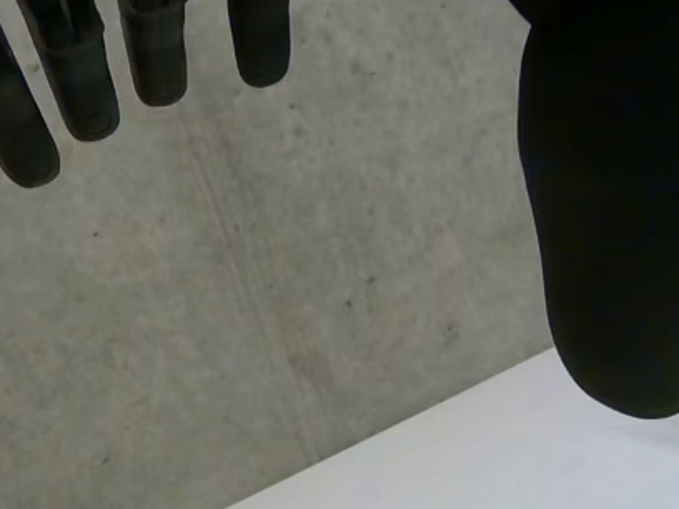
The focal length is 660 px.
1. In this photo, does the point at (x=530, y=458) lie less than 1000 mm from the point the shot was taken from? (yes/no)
yes
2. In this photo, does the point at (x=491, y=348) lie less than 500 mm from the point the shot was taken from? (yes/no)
no
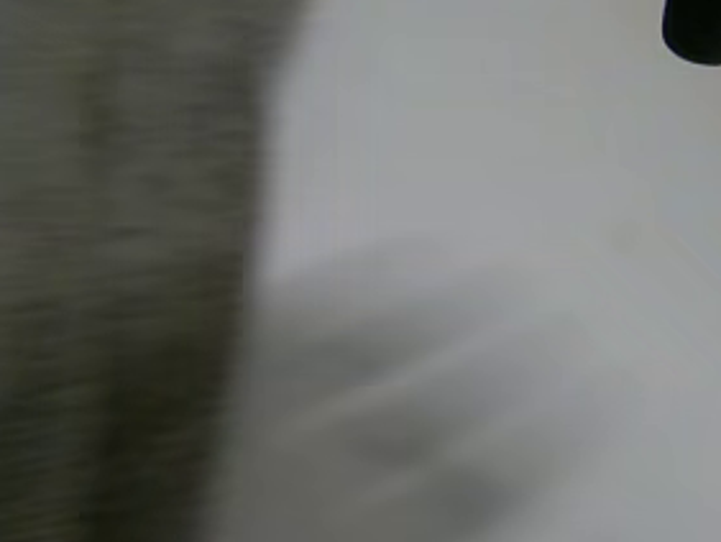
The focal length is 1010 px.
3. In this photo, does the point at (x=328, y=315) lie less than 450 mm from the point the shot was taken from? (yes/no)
yes
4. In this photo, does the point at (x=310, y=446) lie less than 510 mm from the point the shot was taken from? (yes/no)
yes
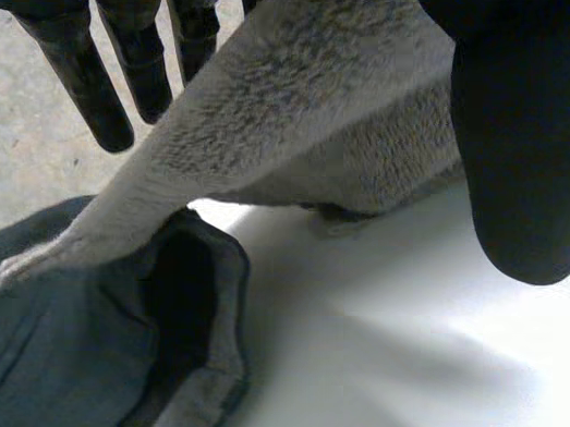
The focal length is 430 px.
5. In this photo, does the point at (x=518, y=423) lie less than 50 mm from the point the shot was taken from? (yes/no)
no
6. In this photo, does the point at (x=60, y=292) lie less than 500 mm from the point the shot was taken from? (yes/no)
yes
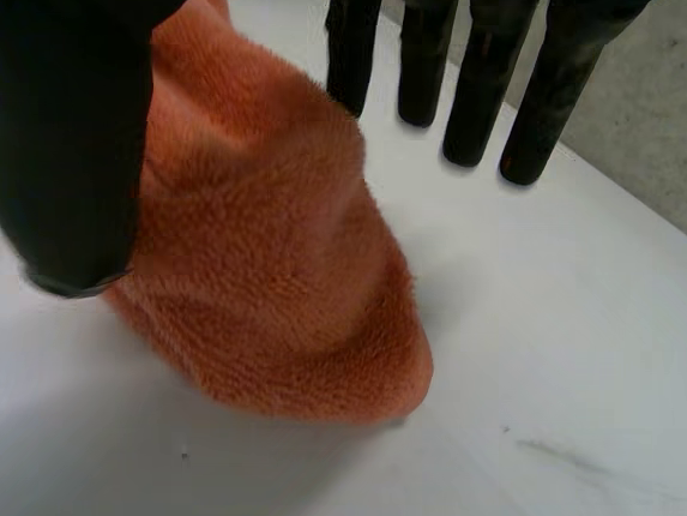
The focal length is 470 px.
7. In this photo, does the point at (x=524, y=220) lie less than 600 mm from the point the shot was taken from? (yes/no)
yes
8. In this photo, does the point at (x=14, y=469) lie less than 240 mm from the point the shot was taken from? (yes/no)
yes
